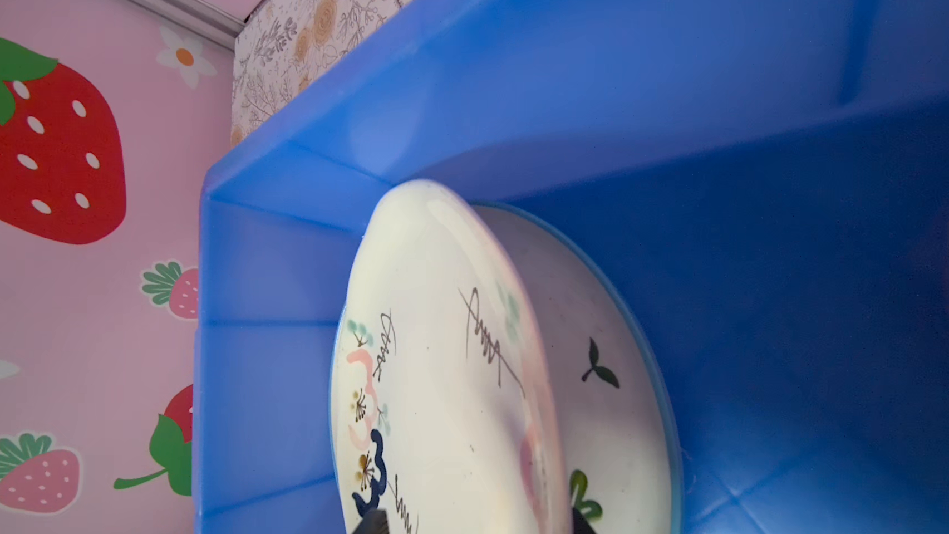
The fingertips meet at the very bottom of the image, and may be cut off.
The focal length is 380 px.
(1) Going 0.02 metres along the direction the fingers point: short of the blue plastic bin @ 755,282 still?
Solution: yes
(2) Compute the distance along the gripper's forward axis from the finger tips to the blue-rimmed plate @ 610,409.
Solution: around 0.046 metres
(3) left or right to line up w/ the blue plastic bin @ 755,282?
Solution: right
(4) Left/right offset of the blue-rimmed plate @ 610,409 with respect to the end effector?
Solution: right by 0.052 metres
